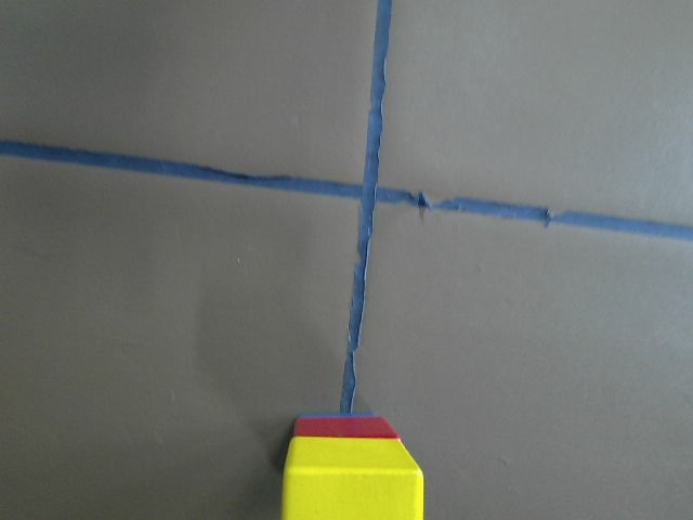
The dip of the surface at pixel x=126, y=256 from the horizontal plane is 0 deg.
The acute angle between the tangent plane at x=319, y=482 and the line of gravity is 86 deg.
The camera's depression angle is 82 deg.
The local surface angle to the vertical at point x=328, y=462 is 1 deg.
